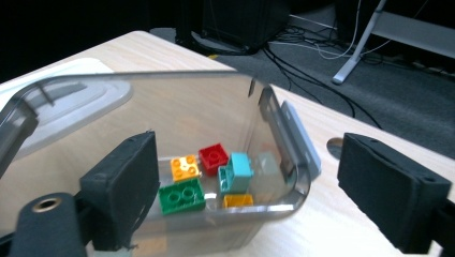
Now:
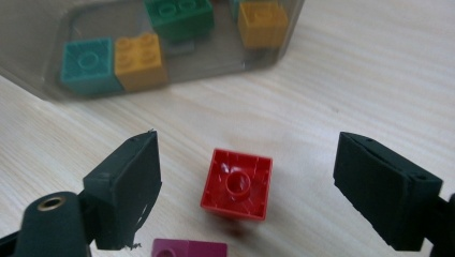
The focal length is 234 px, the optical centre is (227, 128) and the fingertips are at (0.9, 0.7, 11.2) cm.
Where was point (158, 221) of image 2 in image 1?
out of view
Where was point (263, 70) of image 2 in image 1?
[237, 249]
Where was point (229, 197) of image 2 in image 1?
out of view
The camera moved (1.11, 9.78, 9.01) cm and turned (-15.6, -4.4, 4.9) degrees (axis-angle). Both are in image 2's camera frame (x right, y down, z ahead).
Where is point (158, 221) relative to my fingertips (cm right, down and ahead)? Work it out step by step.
Same point in image 1: out of view, so can't triangulate
Depth by eye ≈ 13.3 cm
Right of the camera = (x − centre x) × depth / focal length = (158 − 227) × 13.3 / 234 = -3.9 cm
Down from the camera = (y − centre y) × depth / focal length = (221 − 128) × 13.3 / 234 = 5.3 cm
Offset = (right, down, depth) − fingertips = (-3.9, 5.3, 13.3) − (0.9, 0.7, 11.2) = (-4.8, 4.6, 2.1) cm
Would closing now pinch that exact spot? no
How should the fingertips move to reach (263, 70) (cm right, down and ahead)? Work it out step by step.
Same point in image 1: (237, 249)
Lens distortion: small
With the camera's turn undone = (237, 249) rotated by (15.6, 4.4, -4.9) degrees = (260, 175)
Parallax in y = 175 − 70 = 105 px
Pixels from centre = 175 − 128 = 47 px
Depth = (focal length × move down − pixels from centre × move ahead) / parallax = (234 × 9.78 − 47 × 9.01) / 105 = (2288.52 − 423.47) / 105 = 1865.05 / 105 = 17.8 cm
Right of the camera = (x − centre x) × depth / focal length = (263 − 227) × 17.8 / 234 = 2.7 cm
Down from the camera = (y − centre y) × depth / focal length = (70 − 128) × 17.8 / 234 = -4.4 cm
Offset = (right, down, depth) − fingertips = (2.7, -4.4, 17.8) − (0.9, 0.7, 11.2) = (1.8, -5.1, 6.6) cm
Would closing now pinch that exact spot? no
